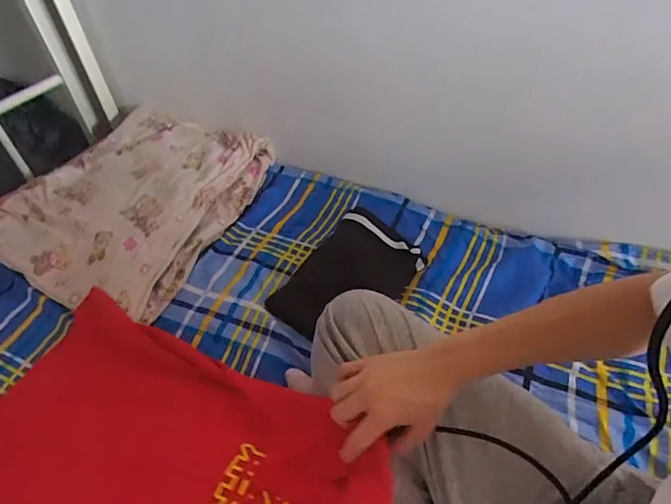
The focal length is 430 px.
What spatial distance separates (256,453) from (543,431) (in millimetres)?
338

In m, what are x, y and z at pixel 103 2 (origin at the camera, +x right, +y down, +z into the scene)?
(-0.481, -0.519, 0.875)

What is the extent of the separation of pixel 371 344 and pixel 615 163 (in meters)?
0.490

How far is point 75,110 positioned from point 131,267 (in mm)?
603

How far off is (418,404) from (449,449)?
0.230ft

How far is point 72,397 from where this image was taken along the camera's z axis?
0.612m

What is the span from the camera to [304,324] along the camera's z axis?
2.394 ft

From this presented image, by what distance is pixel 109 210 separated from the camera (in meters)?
0.822

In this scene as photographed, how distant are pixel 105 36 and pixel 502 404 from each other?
3.519 feet

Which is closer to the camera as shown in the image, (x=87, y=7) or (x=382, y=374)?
(x=382, y=374)

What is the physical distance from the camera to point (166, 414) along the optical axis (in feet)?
1.917

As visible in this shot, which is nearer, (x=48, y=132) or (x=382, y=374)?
(x=382, y=374)

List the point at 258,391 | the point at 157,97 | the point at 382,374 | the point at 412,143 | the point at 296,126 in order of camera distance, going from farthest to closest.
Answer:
the point at 157,97, the point at 296,126, the point at 412,143, the point at 258,391, the point at 382,374

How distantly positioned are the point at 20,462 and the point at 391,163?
71.5cm

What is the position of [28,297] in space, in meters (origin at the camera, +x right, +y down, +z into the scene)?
(-0.544, 0.080, 0.738)

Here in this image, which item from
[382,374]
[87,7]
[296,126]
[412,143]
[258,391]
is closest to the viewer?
[382,374]

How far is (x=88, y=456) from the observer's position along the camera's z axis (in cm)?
55.3

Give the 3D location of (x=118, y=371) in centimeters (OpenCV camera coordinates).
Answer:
(-32.8, 18.1, 63.5)

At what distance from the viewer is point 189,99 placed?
100.2 centimetres

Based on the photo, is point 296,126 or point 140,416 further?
point 296,126

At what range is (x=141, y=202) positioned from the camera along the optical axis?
2.735 ft

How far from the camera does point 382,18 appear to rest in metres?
0.404

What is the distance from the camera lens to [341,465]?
1.444ft
